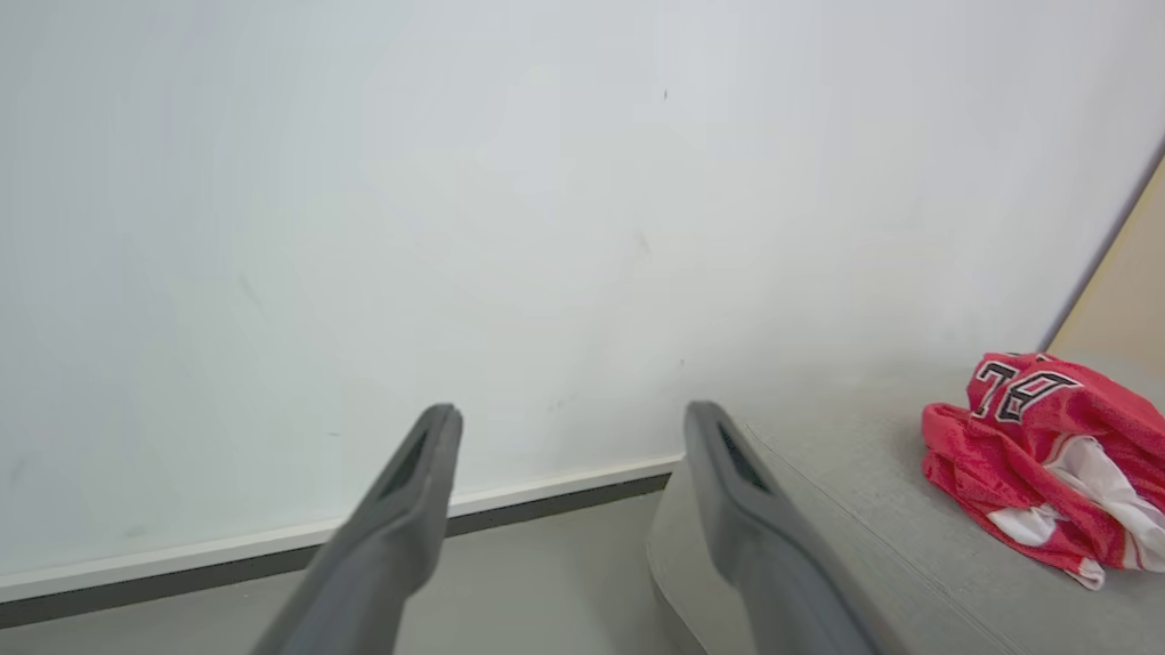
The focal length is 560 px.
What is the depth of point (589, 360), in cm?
73.3
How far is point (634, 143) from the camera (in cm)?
60.3
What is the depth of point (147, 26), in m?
0.380
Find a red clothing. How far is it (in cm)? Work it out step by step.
Location: (1013, 462)
Edges: (1068, 572), (1159, 414)
Span in the image = √((1159 − 1068)² + (572 − 414)²) = 182 px
True span ≈ 13.5 cm
Depth = focal length × true span ÷ span in the image = 560 × 13.5 ÷ 182 = 41.5 cm
